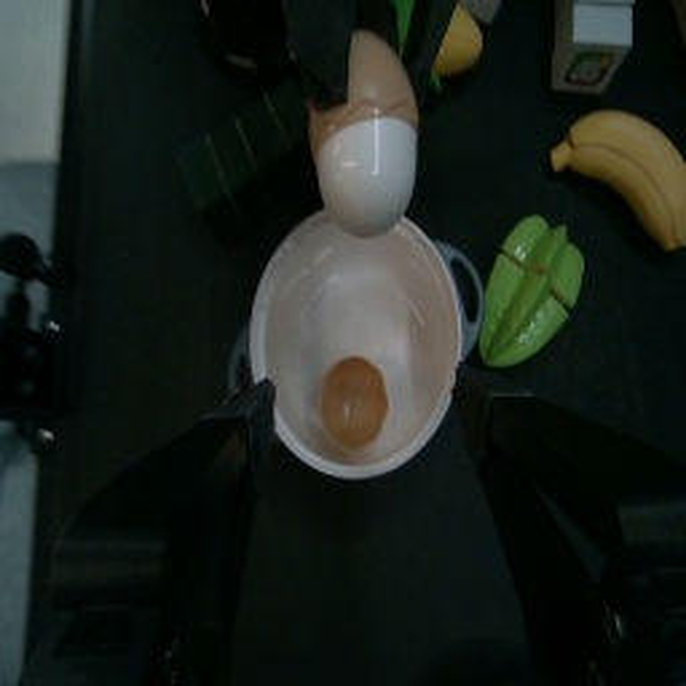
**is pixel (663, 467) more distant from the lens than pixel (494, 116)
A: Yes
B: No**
B: No

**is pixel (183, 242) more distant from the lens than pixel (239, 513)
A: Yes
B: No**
A: Yes

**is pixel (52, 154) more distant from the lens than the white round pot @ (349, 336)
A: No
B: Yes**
B: Yes

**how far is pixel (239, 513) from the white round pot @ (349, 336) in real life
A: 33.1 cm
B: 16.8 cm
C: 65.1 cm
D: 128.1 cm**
B: 16.8 cm

